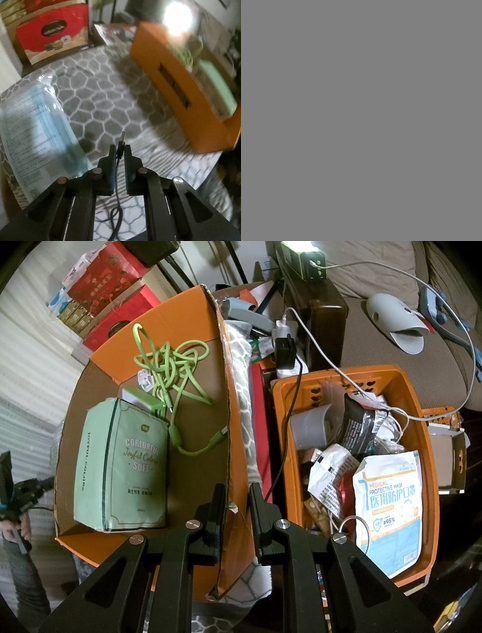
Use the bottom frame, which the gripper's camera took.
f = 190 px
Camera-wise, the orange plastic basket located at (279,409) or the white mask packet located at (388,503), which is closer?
Closer: the white mask packet
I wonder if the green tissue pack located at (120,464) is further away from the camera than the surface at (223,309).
no
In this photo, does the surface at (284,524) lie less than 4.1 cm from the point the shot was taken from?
no
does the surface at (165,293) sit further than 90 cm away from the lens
no
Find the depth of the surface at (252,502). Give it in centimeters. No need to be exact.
Around 10 cm.
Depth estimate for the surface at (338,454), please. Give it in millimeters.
215 mm, roughly.
